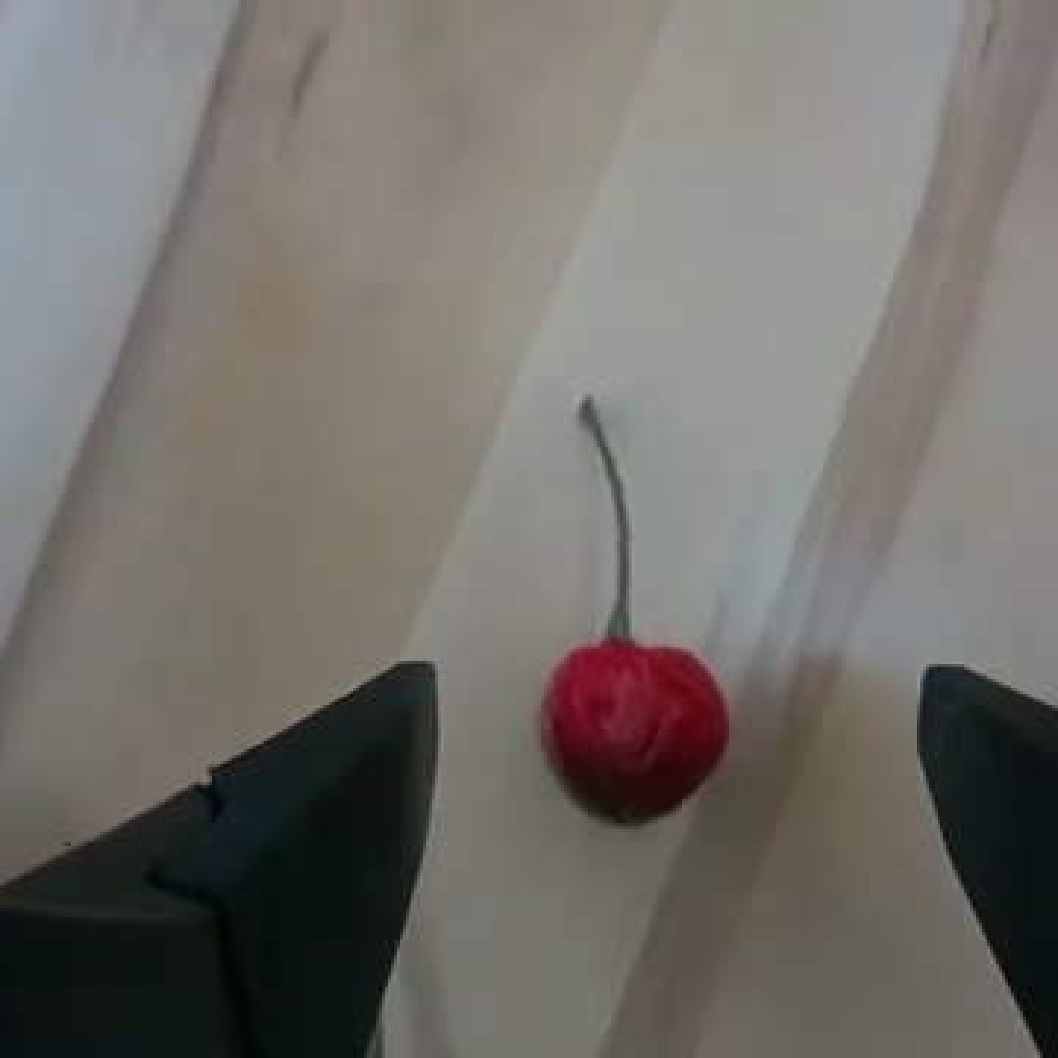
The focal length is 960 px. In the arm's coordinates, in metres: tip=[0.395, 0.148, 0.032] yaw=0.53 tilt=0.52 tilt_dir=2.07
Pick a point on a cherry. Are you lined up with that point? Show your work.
Cherry: at (633, 724)
Spot straight below the gripper: (681, 704)
Offset right in the image ≈ -0.005 m
Offset up in the image ≈ -0.001 m
Image right, in the arm's axes = (cos(yaw), sin(yaw)) = (cos(0.53), sin(0.53)) = (0.863, 0.506)
Image up, in the arm's axes = (-sin(yaw), cos(yaw)) = (-0.506, 0.863)
Move = offset right * image right + offset up * image up = -0.005 * (0.863, 0.506) + (-0.001) * (-0.506, 0.863) = (-0.004, -0.003) m
Goal = tip + move = (0.395, 0.148) + (-0.004, -0.003) = (0.391, 0.145) m
Distance to move = sqrt((-0.004)^2 + (-0.003)^2) = 0.005 m
Lined up (within 0.02 m)? 0.005 < 0.02, so yes
